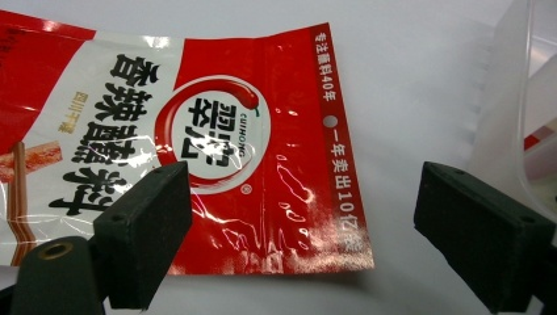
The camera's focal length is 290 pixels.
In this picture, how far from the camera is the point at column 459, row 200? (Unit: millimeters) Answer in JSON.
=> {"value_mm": 78}
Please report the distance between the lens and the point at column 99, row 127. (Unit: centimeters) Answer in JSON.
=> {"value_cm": 15.1}
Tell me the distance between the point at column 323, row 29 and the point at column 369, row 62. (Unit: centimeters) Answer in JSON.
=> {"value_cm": 4.3}
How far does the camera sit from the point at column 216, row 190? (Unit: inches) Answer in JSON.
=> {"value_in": 5.5}
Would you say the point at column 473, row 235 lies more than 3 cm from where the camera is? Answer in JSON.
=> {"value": true}
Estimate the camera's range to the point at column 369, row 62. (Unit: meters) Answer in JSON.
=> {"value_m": 0.208}
